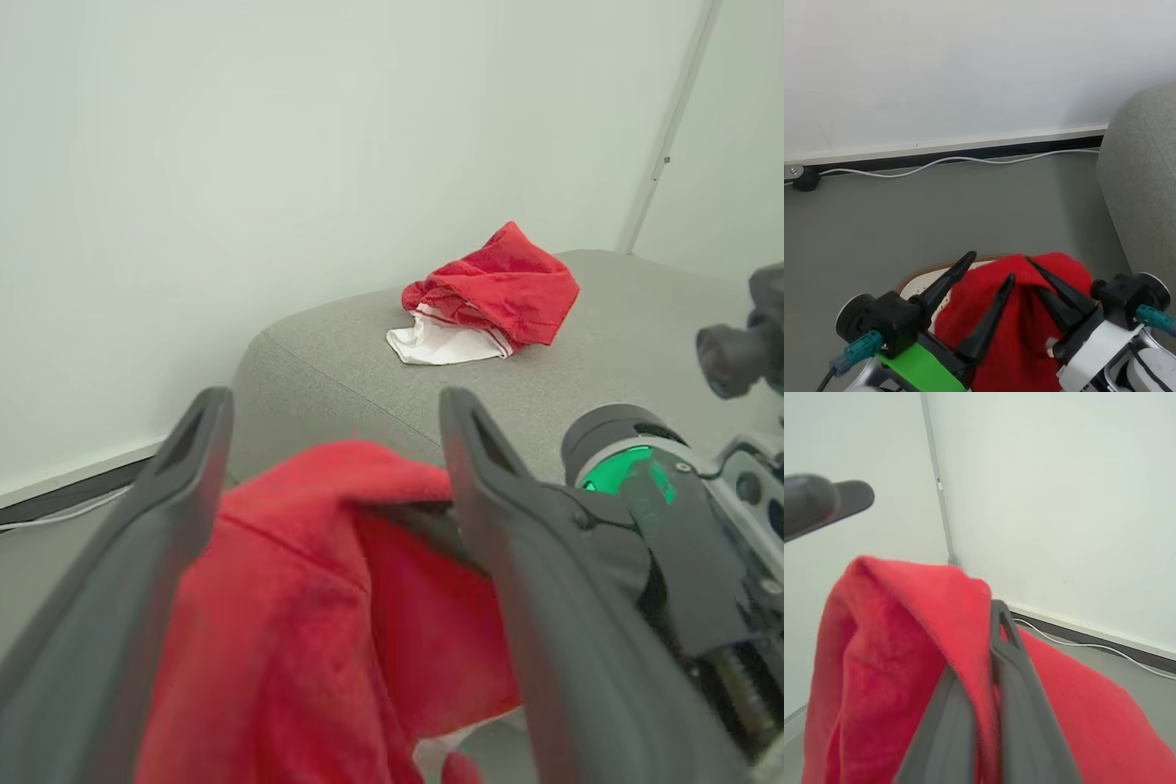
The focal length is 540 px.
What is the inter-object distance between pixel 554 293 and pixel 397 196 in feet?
1.415

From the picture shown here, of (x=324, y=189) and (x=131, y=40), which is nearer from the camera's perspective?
(x=131, y=40)

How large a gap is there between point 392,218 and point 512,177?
361 millimetres

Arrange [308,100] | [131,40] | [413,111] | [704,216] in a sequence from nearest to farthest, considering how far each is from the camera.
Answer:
[131,40]
[308,100]
[413,111]
[704,216]

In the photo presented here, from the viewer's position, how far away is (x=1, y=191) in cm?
44.9

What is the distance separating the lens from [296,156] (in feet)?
2.250

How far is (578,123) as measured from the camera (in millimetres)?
1195

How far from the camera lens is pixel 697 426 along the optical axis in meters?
0.524

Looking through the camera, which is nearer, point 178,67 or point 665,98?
point 178,67

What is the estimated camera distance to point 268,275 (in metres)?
0.752

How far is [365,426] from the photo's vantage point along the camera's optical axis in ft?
1.648

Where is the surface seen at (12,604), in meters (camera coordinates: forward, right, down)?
(0.528, -0.411, 0.234)

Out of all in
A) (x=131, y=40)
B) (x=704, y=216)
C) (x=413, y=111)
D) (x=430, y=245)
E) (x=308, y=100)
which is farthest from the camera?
(x=704, y=216)

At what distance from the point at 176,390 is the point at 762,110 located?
134.9cm

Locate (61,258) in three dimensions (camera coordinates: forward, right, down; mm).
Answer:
(520, -351, -143)

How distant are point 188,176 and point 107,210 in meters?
0.105

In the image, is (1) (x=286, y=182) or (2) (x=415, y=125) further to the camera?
(2) (x=415, y=125)

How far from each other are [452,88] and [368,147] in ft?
0.629

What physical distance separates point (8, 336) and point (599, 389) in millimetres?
608

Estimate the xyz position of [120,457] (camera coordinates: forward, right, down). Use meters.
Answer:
(0.694, -0.374, 0.092)

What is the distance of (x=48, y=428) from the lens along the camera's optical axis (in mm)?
600

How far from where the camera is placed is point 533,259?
0.559 metres

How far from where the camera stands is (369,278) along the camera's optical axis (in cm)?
92.8
